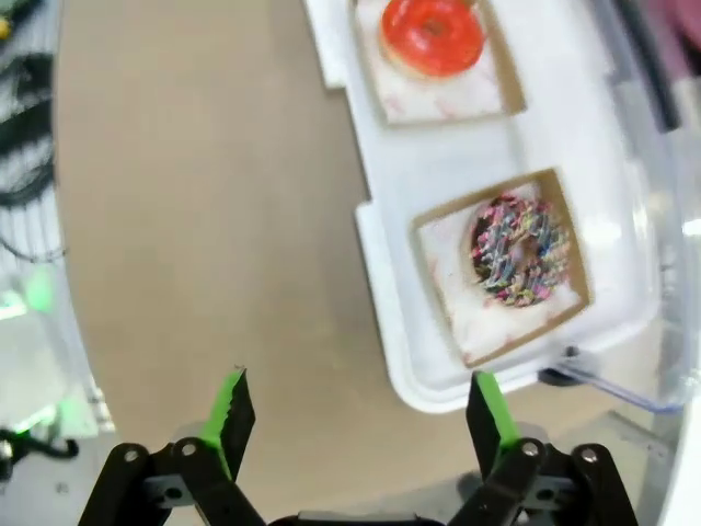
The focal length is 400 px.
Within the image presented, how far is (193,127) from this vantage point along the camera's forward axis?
296mm

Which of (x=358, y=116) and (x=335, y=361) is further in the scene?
(x=335, y=361)

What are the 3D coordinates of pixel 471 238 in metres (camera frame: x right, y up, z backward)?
(0.094, 0.026, -0.299)

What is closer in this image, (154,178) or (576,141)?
(154,178)

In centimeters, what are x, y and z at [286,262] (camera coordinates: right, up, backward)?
(-5.1, 0.7, -31.1)

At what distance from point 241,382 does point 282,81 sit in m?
0.262

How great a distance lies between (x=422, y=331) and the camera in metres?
0.317

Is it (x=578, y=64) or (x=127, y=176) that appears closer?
(x=127, y=176)

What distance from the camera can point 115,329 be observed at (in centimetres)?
29.6

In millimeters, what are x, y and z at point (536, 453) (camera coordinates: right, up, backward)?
(51, -50, -93)

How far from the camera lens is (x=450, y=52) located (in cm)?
28.3

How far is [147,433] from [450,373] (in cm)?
27.5

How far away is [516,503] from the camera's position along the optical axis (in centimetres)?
7.6

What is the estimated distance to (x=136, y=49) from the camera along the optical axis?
28.4 cm

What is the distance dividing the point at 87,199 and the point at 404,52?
294 millimetres

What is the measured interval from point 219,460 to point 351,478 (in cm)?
27.6

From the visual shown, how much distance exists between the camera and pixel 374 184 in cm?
29.5

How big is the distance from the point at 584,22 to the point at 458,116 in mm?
233

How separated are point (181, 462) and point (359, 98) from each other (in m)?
0.277

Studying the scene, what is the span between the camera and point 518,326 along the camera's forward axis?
329 mm

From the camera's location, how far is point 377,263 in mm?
296
